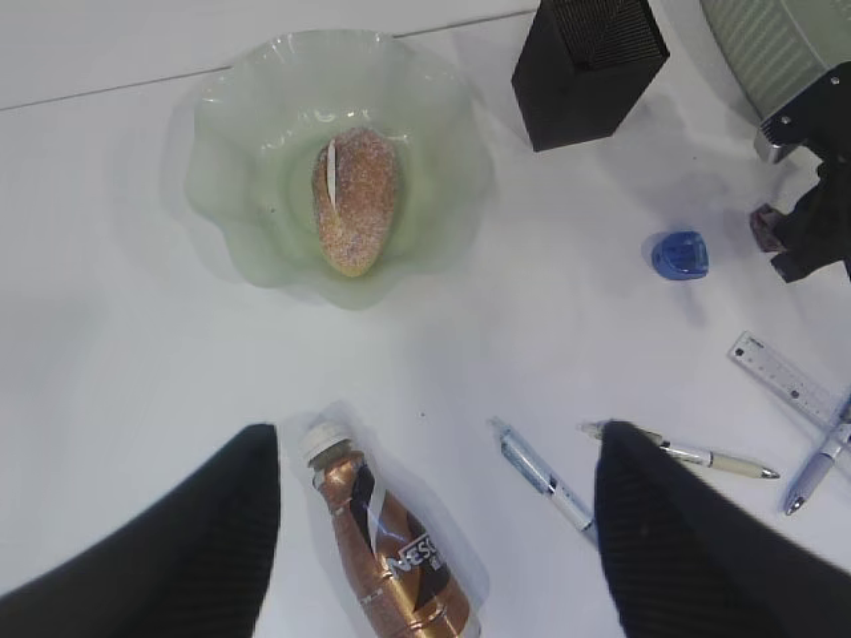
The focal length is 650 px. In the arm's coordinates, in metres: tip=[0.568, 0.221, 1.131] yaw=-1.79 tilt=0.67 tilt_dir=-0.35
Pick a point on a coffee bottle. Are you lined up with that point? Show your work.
Coffee bottle: pixel (392, 560)
Spot straight below the gripper: (377, 486)
Error right in the picture ≈ 0.011 m
Error up in the picture ≈ -0.043 m
Picture right, in the arm's axes = (cos(yaw), sin(yaw)) = (cos(-1.79), sin(-1.79)) = (-0.217, -0.976)
Picture up, in the arm's axes = (-sin(yaw), cos(yaw)) = (0.976, -0.217)
Move = error right × picture right + error up × picture up = 0.011 × (-0.217, -0.976) + (-0.043) × (0.976, -0.217) = (-0.044, -0.001) m
Goal = tip + move = (0.568, 0.221) + (-0.044, -0.001) = (0.524, 0.220) m
Length of the move = √((-0.044)² + (-0.001)²) = 0.044 m
Lined up (within 0.02 m)? 0.044 ≥ 0.02, so no
